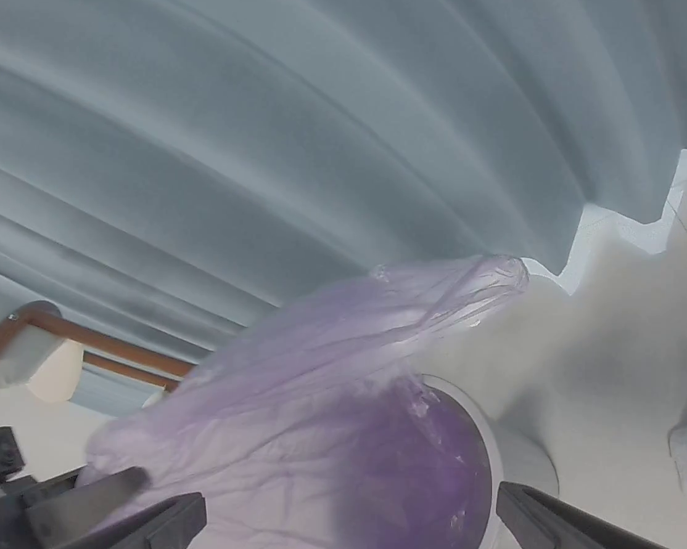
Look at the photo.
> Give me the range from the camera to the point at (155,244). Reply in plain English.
About 478mm.
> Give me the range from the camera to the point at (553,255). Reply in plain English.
About 417mm.
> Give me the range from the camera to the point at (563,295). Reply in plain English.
About 433mm.
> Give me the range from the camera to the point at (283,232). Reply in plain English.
About 566mm.
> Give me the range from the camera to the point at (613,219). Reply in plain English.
About 417mm.
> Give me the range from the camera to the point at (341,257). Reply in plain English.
About 620mm.
